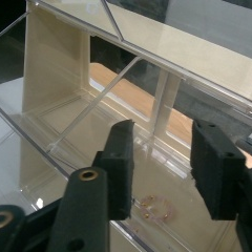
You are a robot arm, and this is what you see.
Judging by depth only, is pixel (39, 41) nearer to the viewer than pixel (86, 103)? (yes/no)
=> yes
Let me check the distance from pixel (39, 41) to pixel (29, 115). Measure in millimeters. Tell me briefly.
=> Just about 86 mm.
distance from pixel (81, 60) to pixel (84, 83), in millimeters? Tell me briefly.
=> 33 mm or so.
